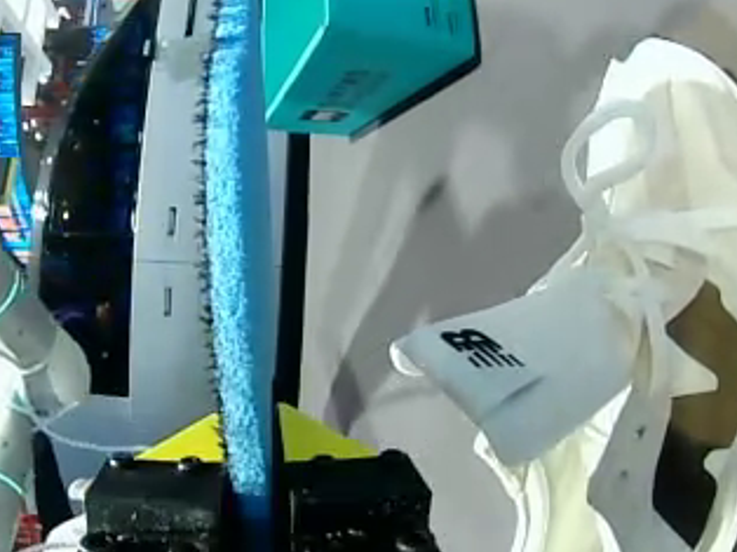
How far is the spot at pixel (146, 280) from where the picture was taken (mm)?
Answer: It's 2400 mm away.
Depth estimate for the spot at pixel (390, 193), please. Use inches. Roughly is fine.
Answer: I'd say 24 in.
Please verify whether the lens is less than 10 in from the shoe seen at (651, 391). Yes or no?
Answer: Yes.
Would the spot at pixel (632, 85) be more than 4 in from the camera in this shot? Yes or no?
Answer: Yes.
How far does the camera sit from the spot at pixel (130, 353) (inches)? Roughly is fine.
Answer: Estimated at 95 in.
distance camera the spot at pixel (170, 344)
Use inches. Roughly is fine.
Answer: Maybe 97 in.
